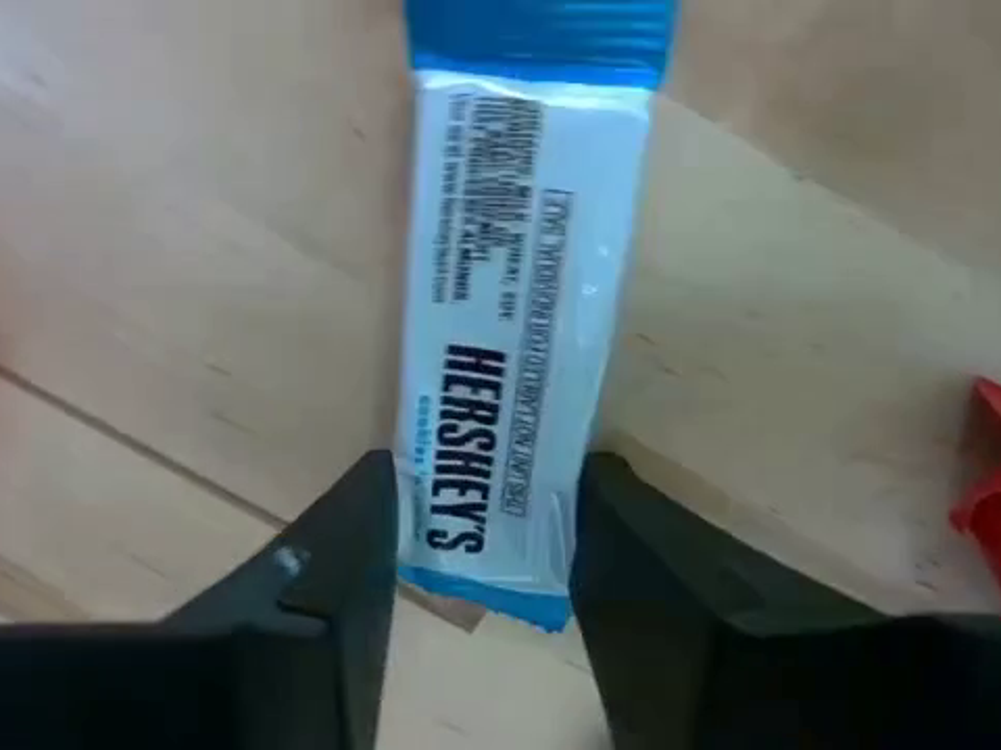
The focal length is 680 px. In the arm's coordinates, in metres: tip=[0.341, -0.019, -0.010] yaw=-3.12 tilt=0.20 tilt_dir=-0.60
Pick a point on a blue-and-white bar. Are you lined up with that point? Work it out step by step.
Blue-and-white bar: at (505, 344)
Spot straight below the gripper: (492, 485)
Offset right in the image ~ 0.003 m
Offset up in the image ~ 0.026 m
Image right, in the arm's axes = (cos(yaw), sin(yaw)) = (cos(-3.12), sin(-3.12)) = (-1.000, -0.022)
Image up, in the arm's axes = (-sin(yaw), cos(yaw)) = (0.022, -1.000)
Move = offset right * image right + offset up * image up = 0.003 * (-1.000, -0.022) + 0.026 * (0.022, -1.000) = (-0.002, -0.026) m
Target = tip + move = (0.341, -0.019) + (-0.002, -0.026) = (0.339, -0.045) m
Distance to move = sqrt((-0.002)**2 + (-0.026)**2) = 0.026 m
Lined up (within 0.02 m)? 0.026 >= 0.02, so no
